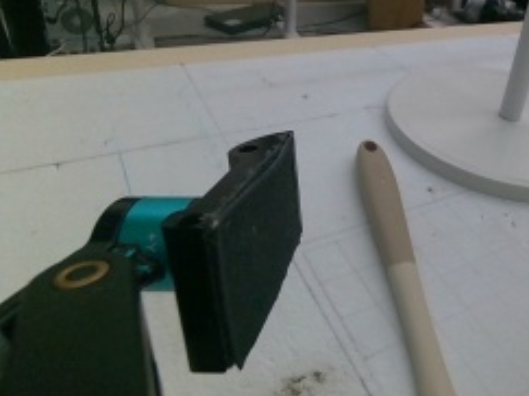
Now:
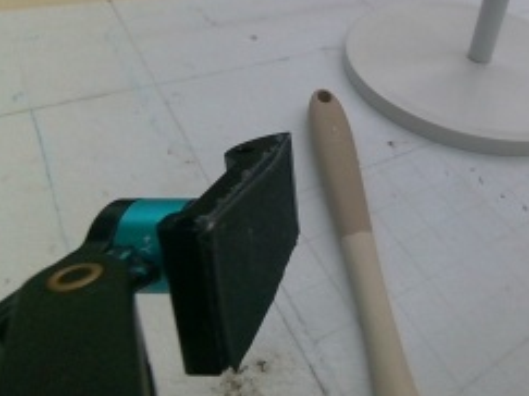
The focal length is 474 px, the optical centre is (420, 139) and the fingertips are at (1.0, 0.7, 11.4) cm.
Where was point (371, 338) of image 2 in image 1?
[417, 357]
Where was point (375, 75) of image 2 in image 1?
[415, 129]
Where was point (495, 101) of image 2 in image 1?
[525, 154]
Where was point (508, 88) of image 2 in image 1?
out of view
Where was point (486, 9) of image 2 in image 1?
[515, 74]
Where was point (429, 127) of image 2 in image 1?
[464, 175]
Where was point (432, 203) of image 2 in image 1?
[469, 242]
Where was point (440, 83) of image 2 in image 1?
[474, 138]
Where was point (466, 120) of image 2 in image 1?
[499, 170]
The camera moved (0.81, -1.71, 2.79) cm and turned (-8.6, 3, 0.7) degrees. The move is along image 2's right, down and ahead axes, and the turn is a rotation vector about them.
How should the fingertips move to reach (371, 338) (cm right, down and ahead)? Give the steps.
Same point in image 1: (417, 357)
Lens distortion: small
Corrected for the turn = (417, 357) rotated by (8.6, -3, -0.7) degrees = (395, 276)
Shift in y = 276 - 338 = -62 px
Pixels from centre = 276 - 139 = 137 px
Depth = (focal length * move down - pixels from centre * move ahead) / shift = (474 * (-1.71) - 137 * 2.79) / (-62) = (-810.54 - 382.23) / (-62) = -1192.77 / (-62) = 19.2 cm
Right of the camera = (x - centre x) * depth / focal length = (371 - 420) * 19.2 / 474 = -2.0 cm
Down from the camera = (y - centre y) * depth / focal length = (338 - 139) * 19.2 / 474 = 8.1 cm
From the fingertips = (right, down, depth) - fingertips = (-2.0, 8.1, 19.2) - (1.0, 0.7, 11.4) = (-3.0, 7.4, 7.8) cm
Would closing now pinch that exact spot? no
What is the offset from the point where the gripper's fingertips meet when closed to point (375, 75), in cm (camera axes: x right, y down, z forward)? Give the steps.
Same point in image 1: (415, 129)
Lens distortion: small
Corrected for the turn = (415, 129) rotated by (8.6, -3, -0.7) degrees = (389, 57)
Shift in y = 57 - 75 = -18 px
Pixels from centre = 57 - 139 = -82 px
Depth = (focal length * move down - pixels from centre * move ahead) / shift = (474 * (-1.71) - (-82) * 2.79) / (-18) = (-810.54 - (-228.78)) / (-18) = -581.76 / (-18) = 32.3 cm
Right of the camera = (x - centre x) * depth / focal length = (375 - 420) * 32.3 / 474 = -3.1 cm
Down from the camera = (y - centre y) * depth / focal length = (75 - 139) * 32.3 / 474 = -4.4 cm
From the fingertips = (right, down, depth) - fingertips = (-3.1, -4.4, 32.3) - (1.0, 0.7, 11.4) = (-4.1, -5.1, 20.9) cm
Would closing now pinch that exact spot? no
